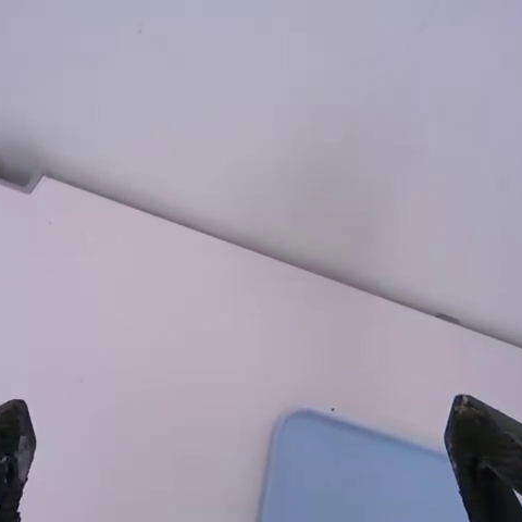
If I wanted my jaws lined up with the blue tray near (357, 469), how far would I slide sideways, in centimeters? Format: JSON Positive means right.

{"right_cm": 11.4}

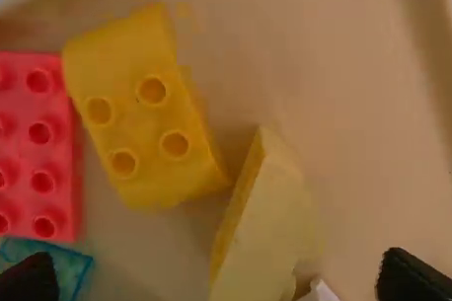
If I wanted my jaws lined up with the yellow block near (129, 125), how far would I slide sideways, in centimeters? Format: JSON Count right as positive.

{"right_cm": -2.6}

